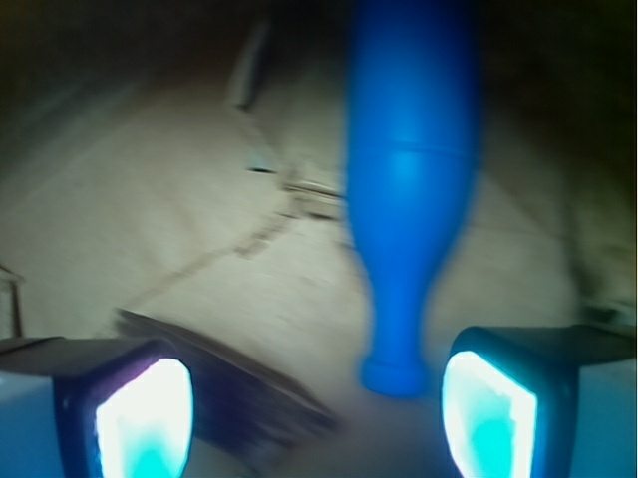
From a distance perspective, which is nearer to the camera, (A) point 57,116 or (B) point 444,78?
(B) point 444,78

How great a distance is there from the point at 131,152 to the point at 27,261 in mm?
52

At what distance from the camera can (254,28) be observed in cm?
11.1

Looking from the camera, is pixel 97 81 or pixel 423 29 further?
pixel 97 81

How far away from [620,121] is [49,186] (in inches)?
7.61

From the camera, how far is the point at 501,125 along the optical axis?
0.098 metres

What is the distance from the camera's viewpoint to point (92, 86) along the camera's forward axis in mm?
112

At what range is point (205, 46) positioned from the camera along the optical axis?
0.112 m

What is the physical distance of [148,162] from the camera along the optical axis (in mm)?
110

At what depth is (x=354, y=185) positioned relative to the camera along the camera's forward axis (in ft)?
0.272

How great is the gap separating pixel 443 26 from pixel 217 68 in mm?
73

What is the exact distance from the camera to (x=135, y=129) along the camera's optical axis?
0.112m

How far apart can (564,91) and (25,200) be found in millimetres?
187

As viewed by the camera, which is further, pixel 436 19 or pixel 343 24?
pixel 343 24

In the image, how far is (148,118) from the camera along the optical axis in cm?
11.2

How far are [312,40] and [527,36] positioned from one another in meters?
0.071

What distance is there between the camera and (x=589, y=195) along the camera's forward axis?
0.303 feet

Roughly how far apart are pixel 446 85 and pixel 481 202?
0.037 m

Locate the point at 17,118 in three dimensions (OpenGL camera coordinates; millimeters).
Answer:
(-106, 47, -112)

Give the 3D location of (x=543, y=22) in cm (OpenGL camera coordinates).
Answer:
(8.1, 7.4, -9.9)

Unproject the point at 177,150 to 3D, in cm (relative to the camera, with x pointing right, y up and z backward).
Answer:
(-4.2, 3.1, -11.0)
